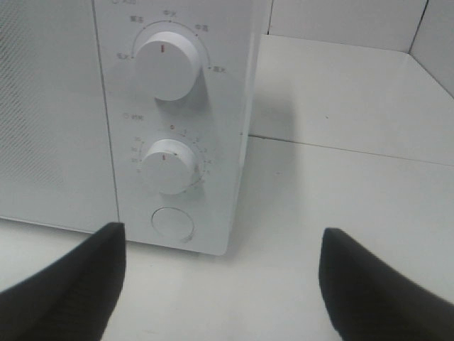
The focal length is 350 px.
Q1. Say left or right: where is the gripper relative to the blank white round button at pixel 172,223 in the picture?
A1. right

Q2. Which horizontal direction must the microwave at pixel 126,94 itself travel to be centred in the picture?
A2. right

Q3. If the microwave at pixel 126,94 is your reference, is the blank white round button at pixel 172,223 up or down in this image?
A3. down

